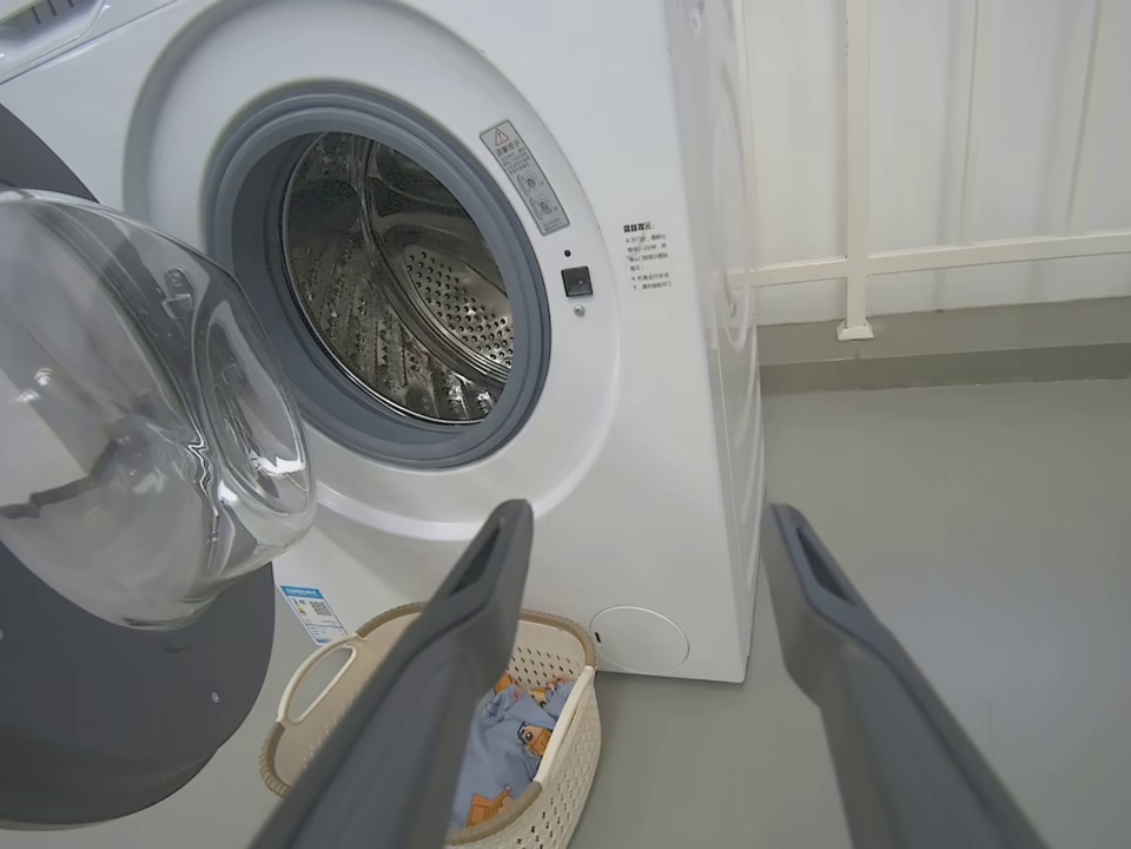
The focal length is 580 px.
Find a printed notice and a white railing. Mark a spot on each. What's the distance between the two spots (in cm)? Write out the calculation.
Printed notice: pixel (501, 137), depth ≈ 40.3 cm
White railing: pixel (1024, 249), depth ≈ 107.3 cm
Gap across the image ≈ 84.4 cm
Depth gap = 107.3 - 40.3 = 67.0 cm
Distance = √(gap across the image² + depth gap²) = √(84.4² + 67.0²) = 107.8 cm
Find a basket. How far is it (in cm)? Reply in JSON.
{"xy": [563, 774], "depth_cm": 46.2}
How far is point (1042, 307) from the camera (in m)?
1.193
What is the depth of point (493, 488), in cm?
58.1
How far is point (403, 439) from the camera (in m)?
0.591
